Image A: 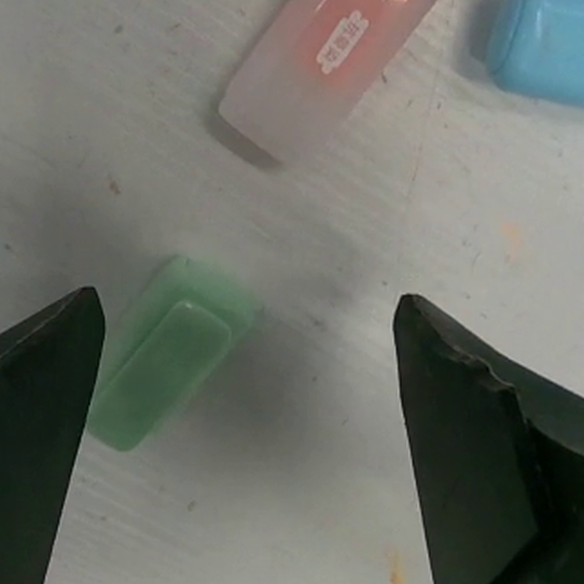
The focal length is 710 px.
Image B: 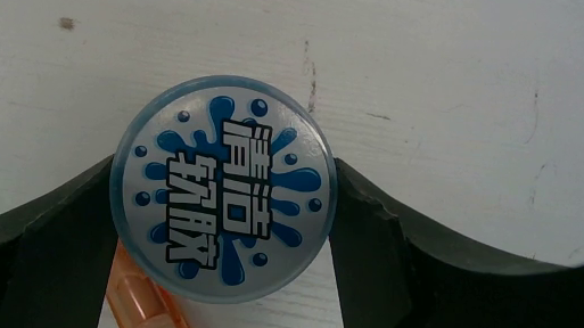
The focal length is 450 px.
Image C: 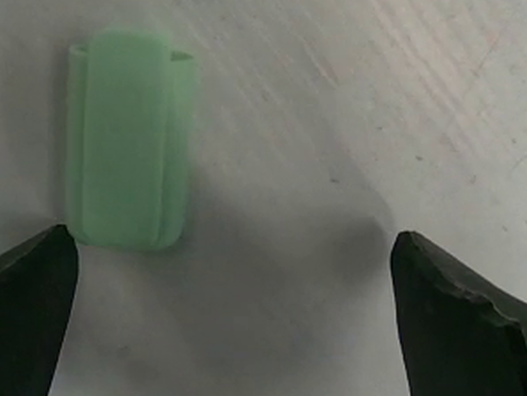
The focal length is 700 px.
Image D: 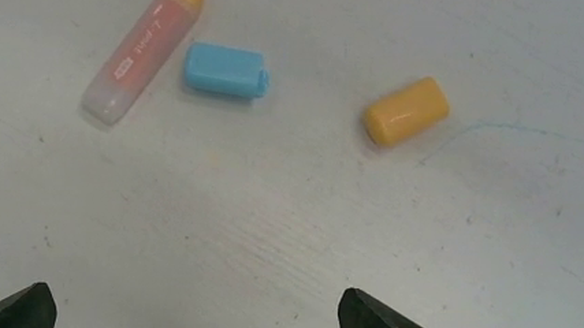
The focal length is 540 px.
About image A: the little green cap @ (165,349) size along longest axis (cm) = 5
